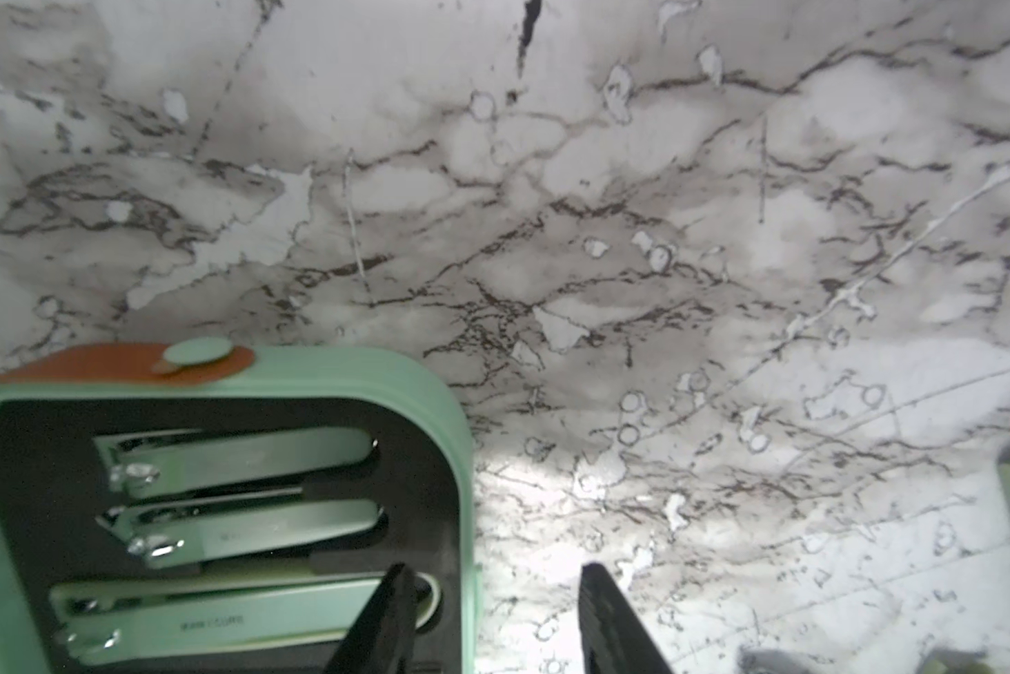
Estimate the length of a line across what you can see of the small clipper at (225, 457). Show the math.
True span ≈ 5.3 cm
Edges: (105, 468), (374, 445)
Span in the image = √((374 - 105)² + (468 - 445)²) = 270 px
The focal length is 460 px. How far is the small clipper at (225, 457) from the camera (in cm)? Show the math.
Depth = focal length · true span / span in the image = 460 · 5.3 / 270 = 9.0 cm
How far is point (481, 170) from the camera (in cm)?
9.6
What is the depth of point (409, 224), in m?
0.099
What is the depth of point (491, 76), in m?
0.092
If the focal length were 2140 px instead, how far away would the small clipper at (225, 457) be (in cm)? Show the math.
Depth = focal length · true span / span in the image = 2140 · 5.3 / 270 = 42.0 cm
